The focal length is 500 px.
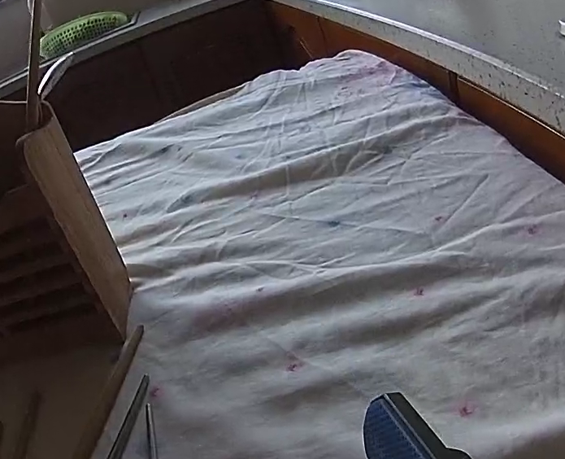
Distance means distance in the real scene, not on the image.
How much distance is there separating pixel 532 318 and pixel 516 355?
0.026 meters

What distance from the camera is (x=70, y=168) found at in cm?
28.4

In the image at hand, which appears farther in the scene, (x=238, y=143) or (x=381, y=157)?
(x=238, y=143)

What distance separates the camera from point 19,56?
1609 mm

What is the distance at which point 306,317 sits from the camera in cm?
27.7

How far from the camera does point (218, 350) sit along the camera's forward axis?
0.893 ft

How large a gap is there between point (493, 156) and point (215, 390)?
0.879 feet

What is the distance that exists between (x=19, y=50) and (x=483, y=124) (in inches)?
68.38

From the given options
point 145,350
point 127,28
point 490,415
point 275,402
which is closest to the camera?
point 490,415

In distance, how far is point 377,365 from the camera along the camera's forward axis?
0.239 meters

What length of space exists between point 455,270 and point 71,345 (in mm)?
241

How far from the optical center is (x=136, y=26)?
124.4 cm

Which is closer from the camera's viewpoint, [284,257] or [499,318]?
[499,318]

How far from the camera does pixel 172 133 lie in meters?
0.567

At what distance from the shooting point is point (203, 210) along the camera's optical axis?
40.2 centimetres

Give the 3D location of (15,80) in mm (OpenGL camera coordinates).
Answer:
(-715, 427, -1196)

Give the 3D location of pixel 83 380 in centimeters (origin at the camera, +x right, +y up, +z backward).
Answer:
(-11.6, -9.1, -27.2)

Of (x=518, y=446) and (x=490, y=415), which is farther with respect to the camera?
(x=490, y=415)

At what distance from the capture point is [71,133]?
1319mm

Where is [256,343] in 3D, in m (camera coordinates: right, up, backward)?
(-0.013, -0.062, -0.270)

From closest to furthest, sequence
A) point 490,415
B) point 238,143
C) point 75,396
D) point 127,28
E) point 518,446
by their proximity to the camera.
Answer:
point 518,446, point 490,415, point 75,396, point 238,143, point 127,28

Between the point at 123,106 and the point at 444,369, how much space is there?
1277mm

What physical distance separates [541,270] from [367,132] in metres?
0.227
